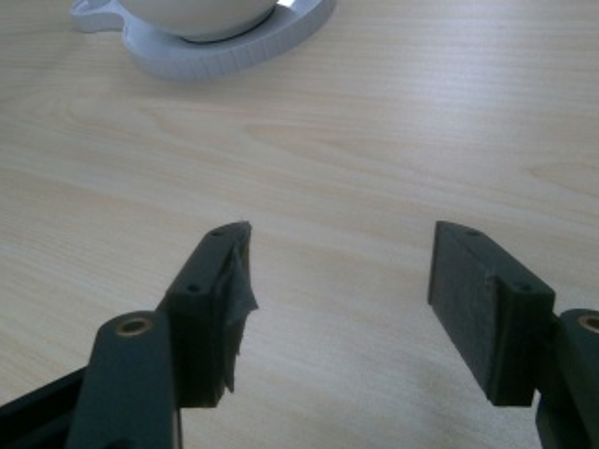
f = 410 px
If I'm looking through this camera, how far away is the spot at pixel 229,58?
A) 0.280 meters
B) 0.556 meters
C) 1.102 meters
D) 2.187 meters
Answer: A)
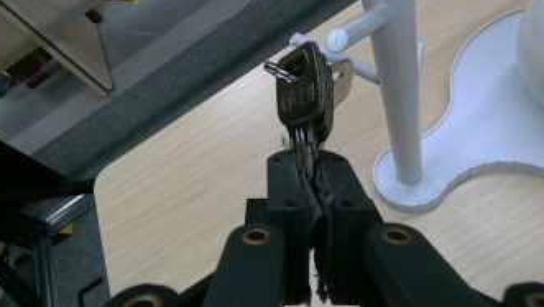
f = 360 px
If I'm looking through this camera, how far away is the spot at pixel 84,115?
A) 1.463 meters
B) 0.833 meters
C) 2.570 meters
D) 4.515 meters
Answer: A)
